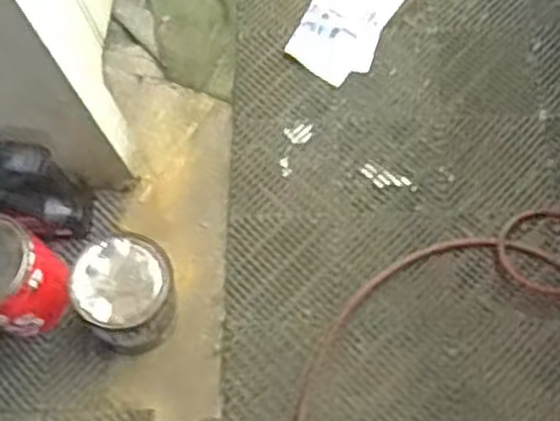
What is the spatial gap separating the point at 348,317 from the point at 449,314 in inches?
7.02

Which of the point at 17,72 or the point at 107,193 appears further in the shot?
the point at 107,193

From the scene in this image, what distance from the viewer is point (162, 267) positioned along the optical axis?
130.8 cm

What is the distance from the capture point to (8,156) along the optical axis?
1.312m

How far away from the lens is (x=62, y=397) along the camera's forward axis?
4.707 ft

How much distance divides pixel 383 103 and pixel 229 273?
0.446 meters

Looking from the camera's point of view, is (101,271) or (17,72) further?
(101,271)

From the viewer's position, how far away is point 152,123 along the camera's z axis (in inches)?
63.55

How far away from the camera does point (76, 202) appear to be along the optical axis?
1439 mm

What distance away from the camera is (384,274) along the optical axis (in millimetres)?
1447

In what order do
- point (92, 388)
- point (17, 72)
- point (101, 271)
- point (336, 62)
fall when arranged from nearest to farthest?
point (17, 72) → point (101, 271) → point (92, 388) → point (336, 62)

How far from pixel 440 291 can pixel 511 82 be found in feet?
1.458

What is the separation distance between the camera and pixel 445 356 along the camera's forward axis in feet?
4.594

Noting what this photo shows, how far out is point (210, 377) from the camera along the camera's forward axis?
143.4 cm

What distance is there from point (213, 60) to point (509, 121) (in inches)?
23.82

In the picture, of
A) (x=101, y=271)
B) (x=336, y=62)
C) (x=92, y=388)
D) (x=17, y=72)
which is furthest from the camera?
(x=336, y=62)

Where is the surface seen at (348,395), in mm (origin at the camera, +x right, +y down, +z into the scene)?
(117, 314, 1386)

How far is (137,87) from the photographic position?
1647 mm

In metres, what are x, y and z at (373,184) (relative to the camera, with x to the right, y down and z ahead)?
(0.177, -0.049, 1.517)

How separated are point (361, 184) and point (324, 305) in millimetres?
240

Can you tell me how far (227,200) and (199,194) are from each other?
0.192 ft

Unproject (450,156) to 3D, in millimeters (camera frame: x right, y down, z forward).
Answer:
(324, -103, 1522)

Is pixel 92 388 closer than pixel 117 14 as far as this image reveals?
Yes
